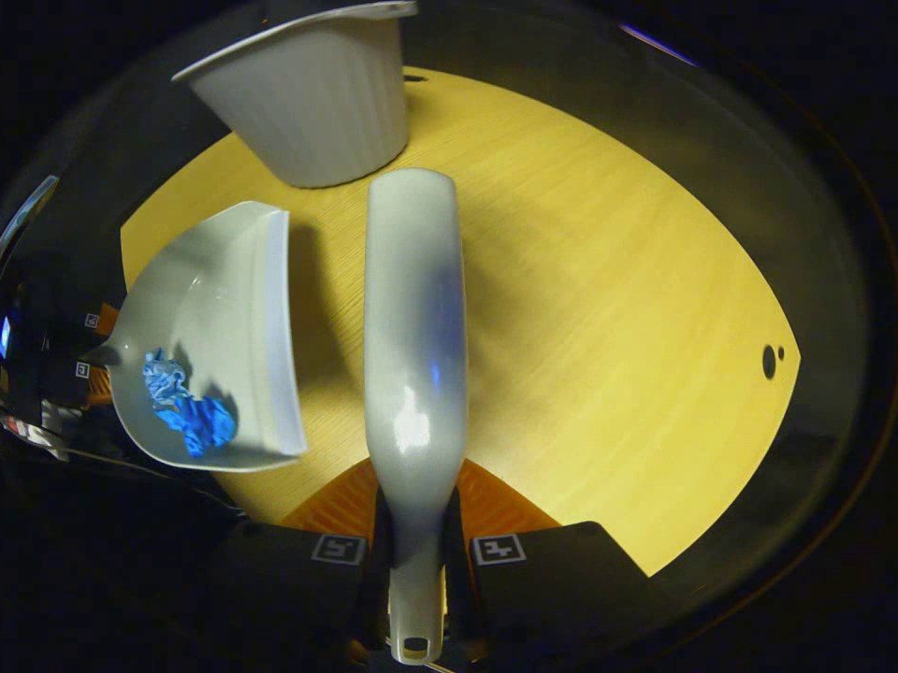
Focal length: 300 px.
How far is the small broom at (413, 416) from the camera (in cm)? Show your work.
Physical size ≈ 3.4 cm
Edge pixels: (365, 416), (467, 416)
Apparent size = 467 − 365 = 102 px
Distance = focal length × physical size ÷ apparent size = 300 × 3.4 ÷ 102 = 10.0 cm
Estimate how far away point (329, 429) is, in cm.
23.0
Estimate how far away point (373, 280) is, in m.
0.100
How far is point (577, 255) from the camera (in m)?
0.225
